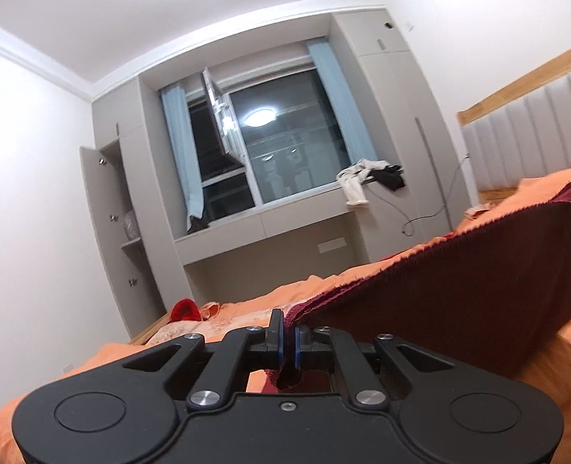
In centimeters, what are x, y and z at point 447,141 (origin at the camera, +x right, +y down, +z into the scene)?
(127.1, -73.8, 190.0)

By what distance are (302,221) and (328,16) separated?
1.885 m

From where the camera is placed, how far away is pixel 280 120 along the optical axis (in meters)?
2.753

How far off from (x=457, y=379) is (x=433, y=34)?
2.384 meters

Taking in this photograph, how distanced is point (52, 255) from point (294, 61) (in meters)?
2.648

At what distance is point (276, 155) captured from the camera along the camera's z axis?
2761 millimetres

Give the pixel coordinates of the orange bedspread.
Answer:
(243, 313)

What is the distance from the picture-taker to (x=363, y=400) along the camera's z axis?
5.7cm

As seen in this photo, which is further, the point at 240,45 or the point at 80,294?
the point at 240,45

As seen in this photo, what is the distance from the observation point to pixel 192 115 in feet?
8.436

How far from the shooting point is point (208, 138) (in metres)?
2.587

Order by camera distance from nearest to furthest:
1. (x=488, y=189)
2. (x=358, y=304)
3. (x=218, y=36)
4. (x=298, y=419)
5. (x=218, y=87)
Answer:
(x=298, y=419), (x=358, y=304), (x=488, y=189), (x=218, y=36), (x=218, y=87)

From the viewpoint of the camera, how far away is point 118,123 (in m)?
1.983

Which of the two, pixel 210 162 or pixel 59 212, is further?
pixel 210 162

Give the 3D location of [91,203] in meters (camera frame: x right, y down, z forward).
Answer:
(-1.483, -0.247, 1.791)

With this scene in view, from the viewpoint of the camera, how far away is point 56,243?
1.362 meters

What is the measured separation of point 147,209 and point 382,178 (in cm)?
174.7

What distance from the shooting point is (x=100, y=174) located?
6.511ft
